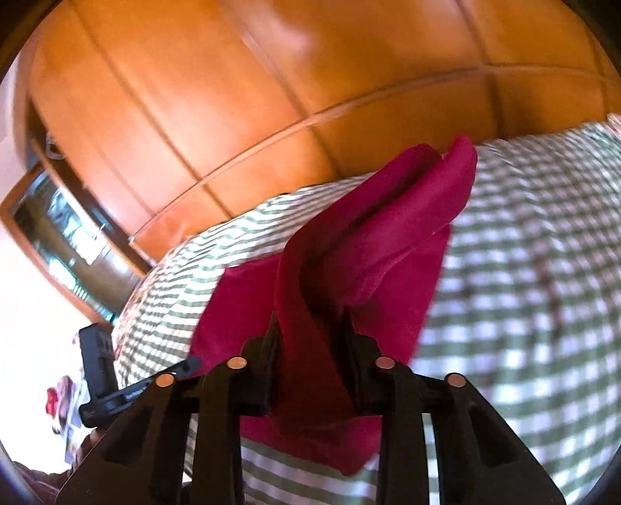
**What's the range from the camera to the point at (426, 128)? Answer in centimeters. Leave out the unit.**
37

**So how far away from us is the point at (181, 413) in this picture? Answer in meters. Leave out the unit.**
0.06

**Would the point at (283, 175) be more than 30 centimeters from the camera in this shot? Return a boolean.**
true

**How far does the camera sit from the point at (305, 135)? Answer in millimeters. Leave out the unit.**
456

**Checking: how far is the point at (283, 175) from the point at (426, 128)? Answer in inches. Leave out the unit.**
13

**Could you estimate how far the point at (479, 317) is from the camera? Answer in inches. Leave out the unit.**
6

